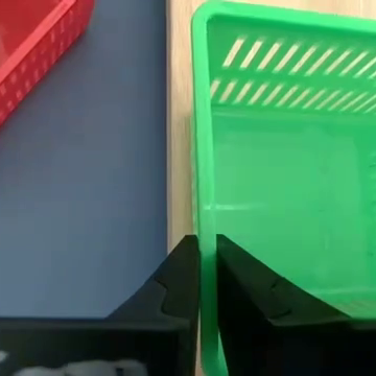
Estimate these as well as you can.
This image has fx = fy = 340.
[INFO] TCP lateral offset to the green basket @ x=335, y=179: Right by 0.078 m
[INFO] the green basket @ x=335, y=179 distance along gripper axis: 0.074 m
